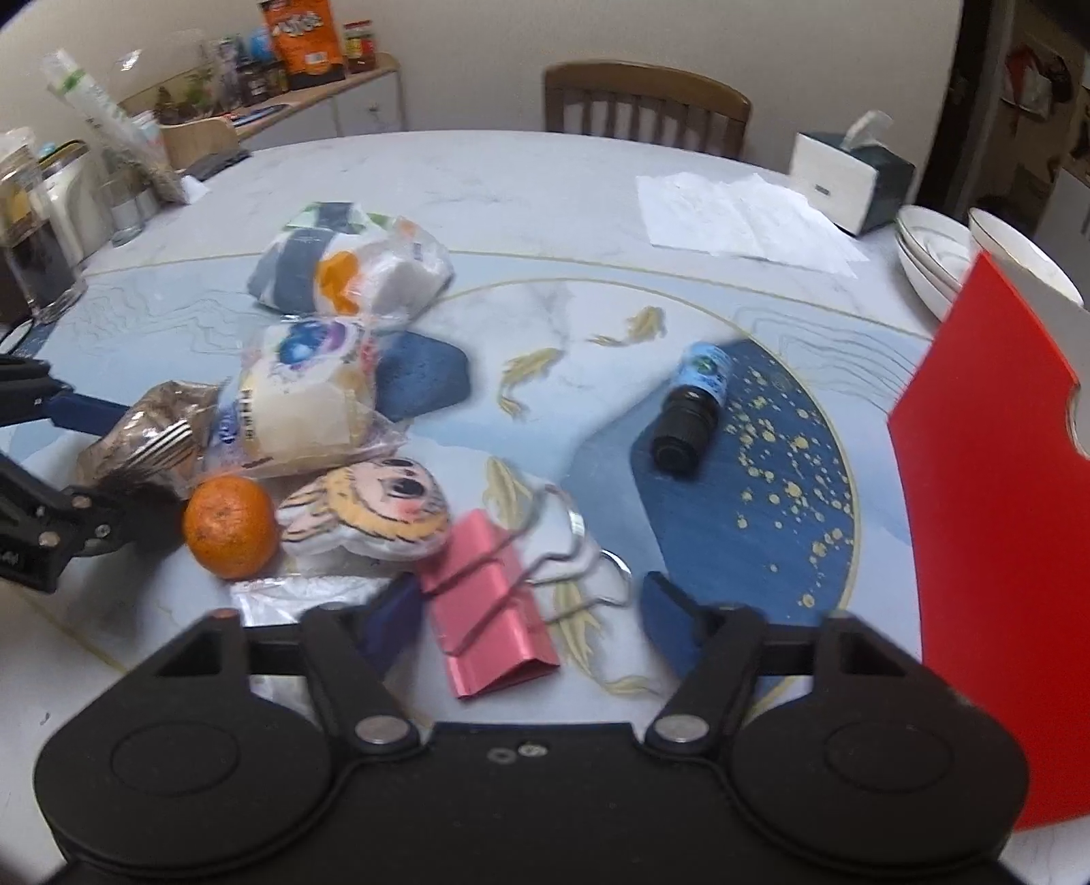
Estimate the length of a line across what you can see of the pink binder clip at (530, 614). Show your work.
Actual size ≈ 4.6 cm
Edges: (501, 528), (550, 671)
Size in pixels = √((550 - 501)² + (671 - 528)²) = 151 px
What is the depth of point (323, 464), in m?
0.171
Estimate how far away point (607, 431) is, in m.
0.211
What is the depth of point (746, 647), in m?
0.079
